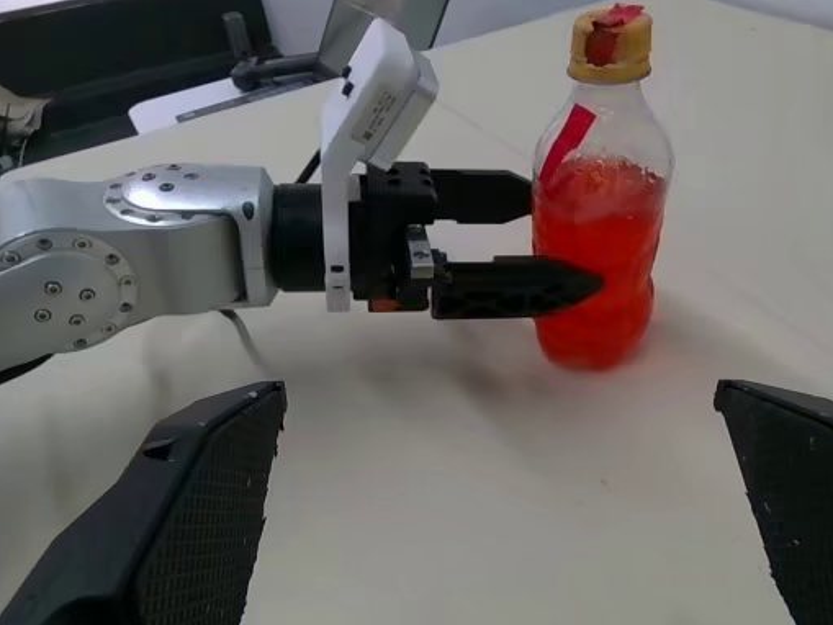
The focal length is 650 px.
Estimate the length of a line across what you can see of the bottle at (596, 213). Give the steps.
True span ≈ 16.6 cm
Opposite edges: (574, 368), (626, 6)
Span in pixels = sqrt((626 - 574)^2 + (368 - 6)^2) = 366 px
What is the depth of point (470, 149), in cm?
55.6
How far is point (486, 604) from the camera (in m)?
0.252
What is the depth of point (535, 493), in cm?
28.7
